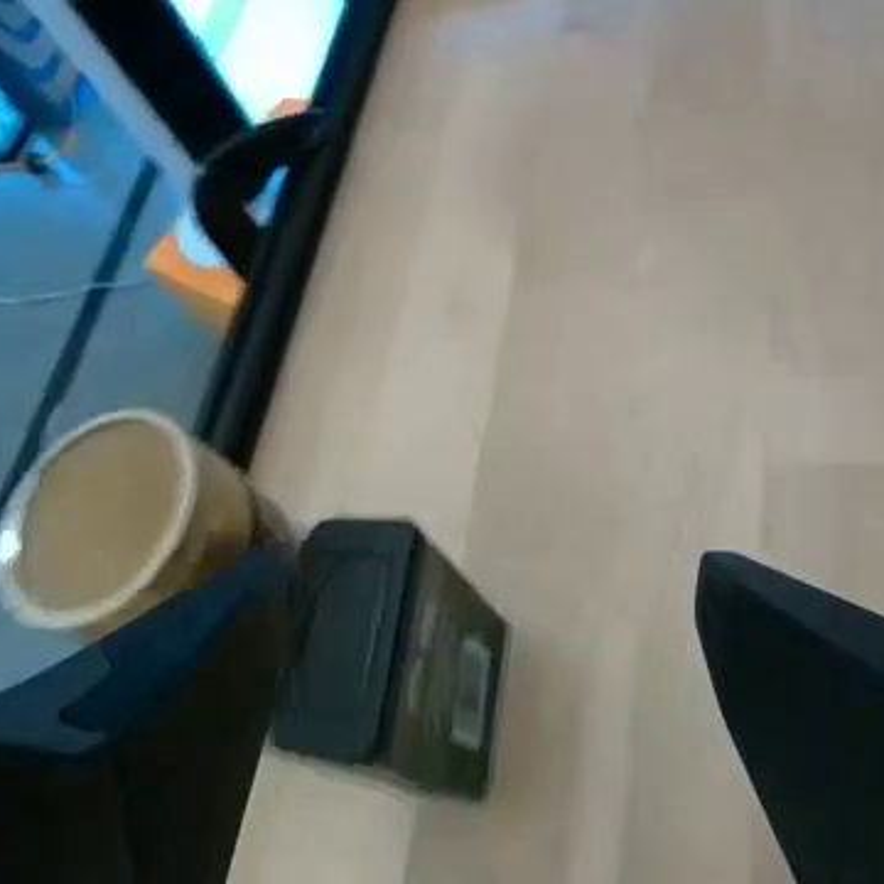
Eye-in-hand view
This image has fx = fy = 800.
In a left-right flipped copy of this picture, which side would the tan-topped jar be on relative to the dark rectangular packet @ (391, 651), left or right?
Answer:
right
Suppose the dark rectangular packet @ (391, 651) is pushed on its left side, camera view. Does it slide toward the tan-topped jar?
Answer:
no
